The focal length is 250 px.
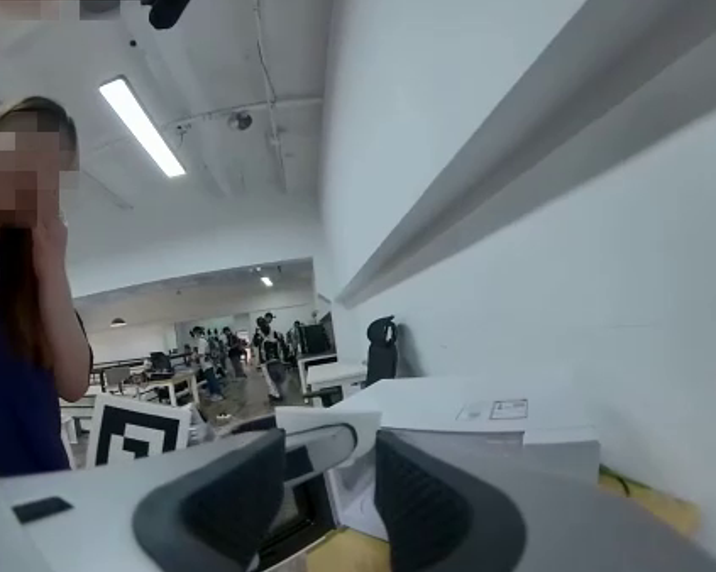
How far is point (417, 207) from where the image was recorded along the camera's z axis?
33.48 inches

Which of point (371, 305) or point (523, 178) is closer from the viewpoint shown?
point (523, 178)

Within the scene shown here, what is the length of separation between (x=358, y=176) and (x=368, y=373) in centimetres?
120.3

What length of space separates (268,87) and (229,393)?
4.919 m

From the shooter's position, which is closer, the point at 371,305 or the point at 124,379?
the point at 371,305

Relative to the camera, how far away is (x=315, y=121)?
2341 millimetres

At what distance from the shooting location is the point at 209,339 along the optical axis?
14.263 ft

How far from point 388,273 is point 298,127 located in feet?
6.197

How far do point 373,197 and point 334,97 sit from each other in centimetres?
104.4

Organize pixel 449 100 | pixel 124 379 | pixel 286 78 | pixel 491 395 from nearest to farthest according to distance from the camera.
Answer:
pixel 491 395
pixel 449 100
pixel 286 78
pixel 124 379

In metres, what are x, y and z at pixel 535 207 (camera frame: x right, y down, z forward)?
(0.428, -0.193, 0.555)

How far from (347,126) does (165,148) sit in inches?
67.27

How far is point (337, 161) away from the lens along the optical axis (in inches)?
74.39

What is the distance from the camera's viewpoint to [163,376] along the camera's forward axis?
2.848 meters

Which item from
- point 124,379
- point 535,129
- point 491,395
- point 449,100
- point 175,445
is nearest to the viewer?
point 175,445

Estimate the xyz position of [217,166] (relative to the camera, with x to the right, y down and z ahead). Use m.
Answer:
(-1.703, -1.522, 2.778)

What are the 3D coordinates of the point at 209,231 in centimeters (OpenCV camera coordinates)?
(-207.3, -81.1, 323.1)

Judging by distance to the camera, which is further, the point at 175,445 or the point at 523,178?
the point at 523,178

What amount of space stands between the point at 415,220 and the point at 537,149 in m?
0.519

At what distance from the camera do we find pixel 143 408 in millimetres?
115

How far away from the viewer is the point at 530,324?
2.011 ft

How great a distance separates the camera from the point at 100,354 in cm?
366.3

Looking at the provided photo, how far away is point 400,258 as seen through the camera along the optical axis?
1.424 metres
